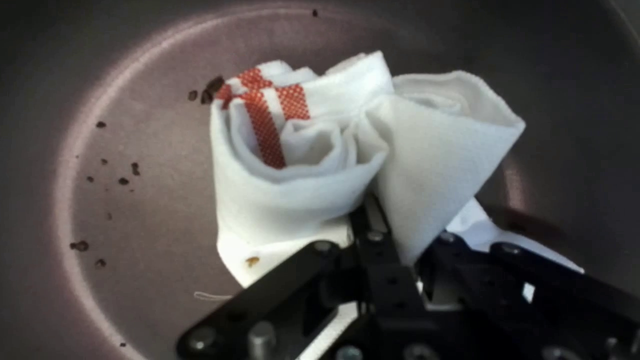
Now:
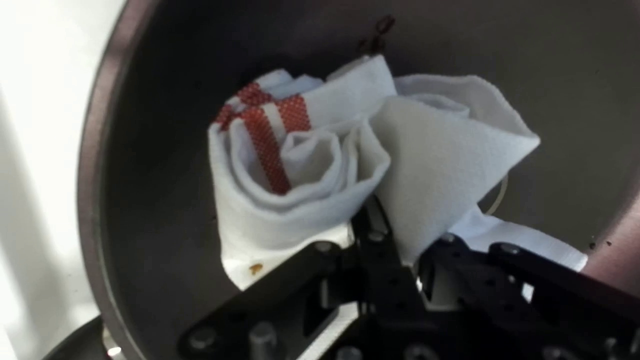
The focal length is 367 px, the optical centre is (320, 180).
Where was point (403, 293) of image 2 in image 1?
on the gripper
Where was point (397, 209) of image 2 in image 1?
moved
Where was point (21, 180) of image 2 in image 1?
out of view
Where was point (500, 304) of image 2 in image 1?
on the gripper
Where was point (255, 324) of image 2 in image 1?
on the gripper
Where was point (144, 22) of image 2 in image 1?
out of view
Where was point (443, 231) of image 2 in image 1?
moved
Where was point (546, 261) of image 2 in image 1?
on the gripper
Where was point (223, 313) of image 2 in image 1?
on the gripper
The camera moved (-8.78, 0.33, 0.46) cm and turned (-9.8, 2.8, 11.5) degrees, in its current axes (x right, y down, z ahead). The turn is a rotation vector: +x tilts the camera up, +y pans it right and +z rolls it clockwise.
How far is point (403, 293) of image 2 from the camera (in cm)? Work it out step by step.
In image 1: it moves with the camera, so can't triangulate
Depth ≈ 9.3 cm
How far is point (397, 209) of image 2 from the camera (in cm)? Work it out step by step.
In image 1: it moved, so can't triangulate
Depth ≈ 13.5 cm
